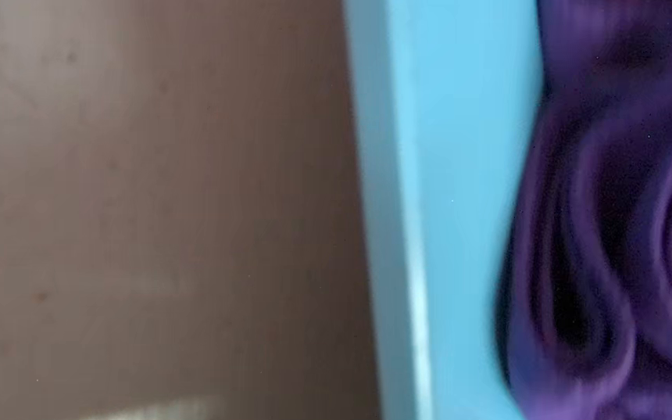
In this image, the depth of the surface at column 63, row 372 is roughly 7 cm.
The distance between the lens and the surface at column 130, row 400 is 8 cm.
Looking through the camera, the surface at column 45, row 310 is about 7 cm away.
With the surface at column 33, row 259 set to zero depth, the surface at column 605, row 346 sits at 3 cm.
